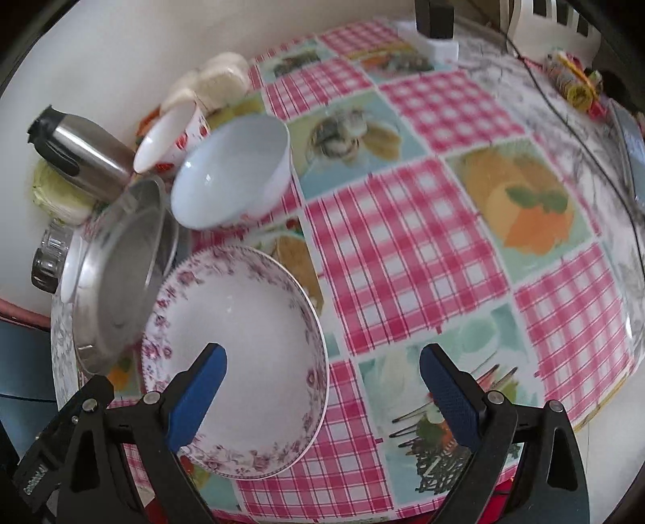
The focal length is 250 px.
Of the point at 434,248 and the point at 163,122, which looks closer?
the point at 434,248

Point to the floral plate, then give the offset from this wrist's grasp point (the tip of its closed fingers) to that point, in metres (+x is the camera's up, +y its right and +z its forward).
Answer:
(238, 347), offset (-0.018, -0.065, 0.046)

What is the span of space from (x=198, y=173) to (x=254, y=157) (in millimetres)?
57

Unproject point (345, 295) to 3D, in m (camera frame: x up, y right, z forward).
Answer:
(-0.013, 0.016, 0.169)

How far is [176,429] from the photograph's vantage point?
5.7 centimetres

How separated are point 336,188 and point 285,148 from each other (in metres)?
0.059

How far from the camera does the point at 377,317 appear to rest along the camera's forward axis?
158mm

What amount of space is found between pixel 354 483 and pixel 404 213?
0.652 ft

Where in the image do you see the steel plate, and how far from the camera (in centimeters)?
(120, 274), 22.1 centimeters

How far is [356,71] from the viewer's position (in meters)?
0.228

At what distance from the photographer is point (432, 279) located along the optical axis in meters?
0.153

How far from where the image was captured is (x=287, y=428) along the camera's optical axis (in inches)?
5.70

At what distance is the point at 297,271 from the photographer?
0.604 feet

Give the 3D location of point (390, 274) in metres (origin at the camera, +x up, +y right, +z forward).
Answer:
(0.001, 0.047, 0.162)

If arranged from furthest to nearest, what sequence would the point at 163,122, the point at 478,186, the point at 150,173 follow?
the point at 163,122 > the point at 150,173 > the point at 478,186

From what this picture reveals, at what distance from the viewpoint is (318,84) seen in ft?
0.778

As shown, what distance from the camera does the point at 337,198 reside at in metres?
0.190

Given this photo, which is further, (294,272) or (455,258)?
(294,272)

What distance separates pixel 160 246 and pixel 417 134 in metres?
0.236
